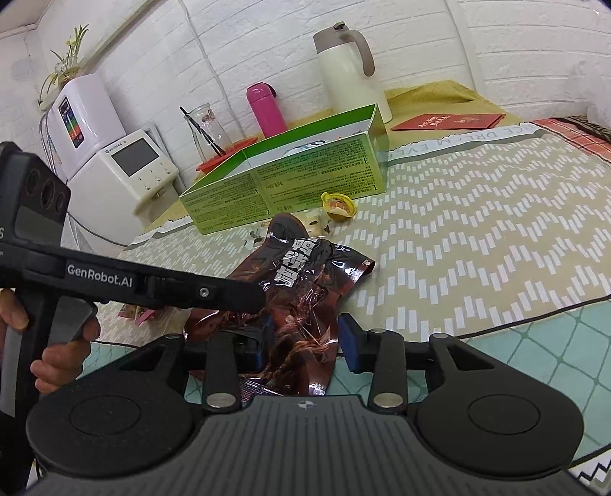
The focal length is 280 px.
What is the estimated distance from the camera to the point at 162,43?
638mm

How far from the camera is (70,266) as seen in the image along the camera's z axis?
0.279ft

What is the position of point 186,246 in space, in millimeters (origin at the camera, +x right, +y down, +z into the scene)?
(-183, -2, 406)

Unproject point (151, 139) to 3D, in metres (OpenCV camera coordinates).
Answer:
(-0.533, -0.372, 0.822)

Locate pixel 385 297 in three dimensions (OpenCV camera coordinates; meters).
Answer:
(0.050, 0.031, 0.176)

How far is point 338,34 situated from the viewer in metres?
0.49

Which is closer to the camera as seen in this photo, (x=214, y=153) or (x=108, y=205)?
(x=214, y=153)

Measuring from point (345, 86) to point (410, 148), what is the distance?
0.926ft

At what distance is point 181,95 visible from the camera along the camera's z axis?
2.436 ft

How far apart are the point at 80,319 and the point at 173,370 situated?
99 millimetres

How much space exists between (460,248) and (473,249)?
0.40 inches

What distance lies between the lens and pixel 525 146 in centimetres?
26.0

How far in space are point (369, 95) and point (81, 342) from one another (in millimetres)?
643

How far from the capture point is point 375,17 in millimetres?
522

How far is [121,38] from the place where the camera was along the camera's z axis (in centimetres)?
62.6

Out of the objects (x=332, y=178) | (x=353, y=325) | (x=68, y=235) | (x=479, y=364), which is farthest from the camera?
(x=68, y=235)

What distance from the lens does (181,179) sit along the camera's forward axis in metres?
0.93

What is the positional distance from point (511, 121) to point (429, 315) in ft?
1.32

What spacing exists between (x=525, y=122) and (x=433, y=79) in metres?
0.36

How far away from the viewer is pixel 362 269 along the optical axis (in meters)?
0.17

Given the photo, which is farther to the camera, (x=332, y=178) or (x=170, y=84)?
(x=170, y=84)

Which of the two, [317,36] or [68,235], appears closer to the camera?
[317,36]

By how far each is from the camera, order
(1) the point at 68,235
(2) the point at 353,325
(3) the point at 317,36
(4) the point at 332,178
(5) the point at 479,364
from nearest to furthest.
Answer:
(5) the point at 479,364 < (2) the point at 353,325 < (4) the point at 332,178 < (3) the point at 317,36 < (1) the point at 68,235
